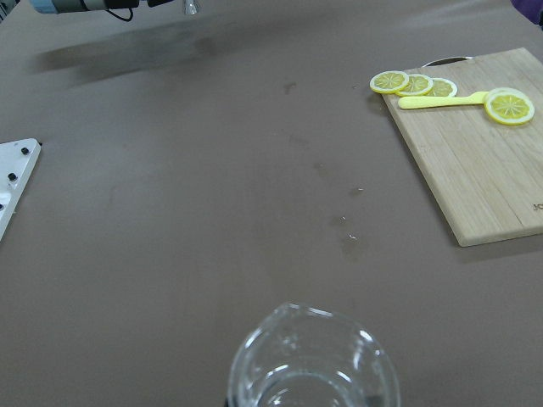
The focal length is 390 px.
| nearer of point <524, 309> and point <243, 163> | point <524, 309> |
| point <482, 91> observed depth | 565 millimeters |
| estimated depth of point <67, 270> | 482 millimeters |
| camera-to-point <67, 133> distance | 678 millimeters |
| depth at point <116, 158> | 615 millimeters |
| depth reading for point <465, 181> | 462 millimeters |
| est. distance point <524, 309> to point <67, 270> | 505 millimeters |
